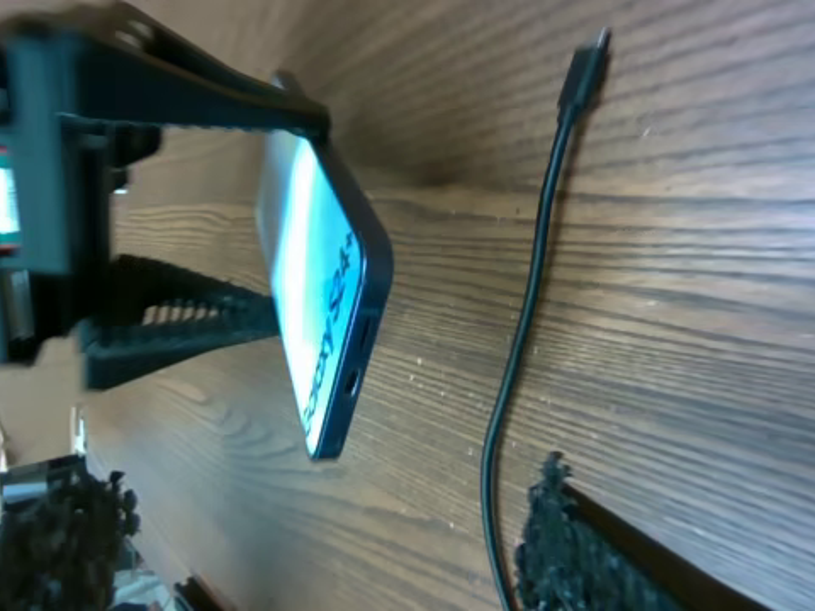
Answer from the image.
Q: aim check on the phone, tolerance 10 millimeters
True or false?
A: false
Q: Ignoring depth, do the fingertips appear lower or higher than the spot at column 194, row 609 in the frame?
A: higher
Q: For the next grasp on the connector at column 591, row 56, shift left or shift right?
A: right
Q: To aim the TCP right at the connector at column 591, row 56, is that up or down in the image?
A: up
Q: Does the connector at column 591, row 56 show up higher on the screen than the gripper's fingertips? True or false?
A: true
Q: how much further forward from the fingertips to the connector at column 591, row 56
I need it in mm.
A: 133 millimeters
